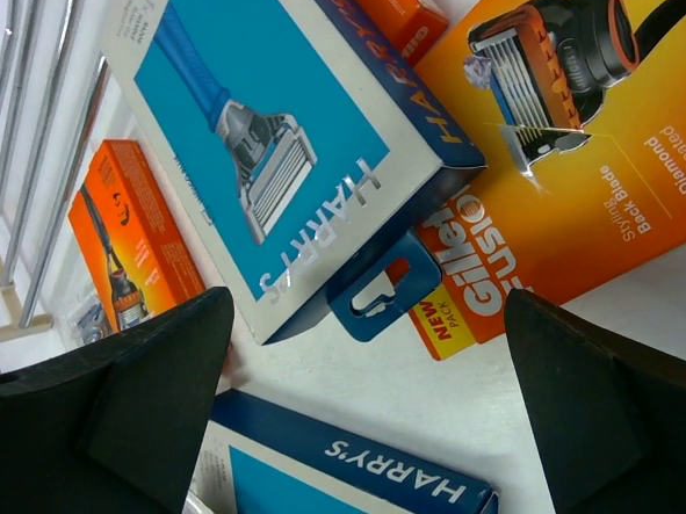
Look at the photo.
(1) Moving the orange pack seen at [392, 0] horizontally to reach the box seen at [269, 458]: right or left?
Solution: left
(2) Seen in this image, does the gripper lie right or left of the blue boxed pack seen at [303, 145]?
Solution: right
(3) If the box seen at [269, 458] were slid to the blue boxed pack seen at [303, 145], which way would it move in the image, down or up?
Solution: up
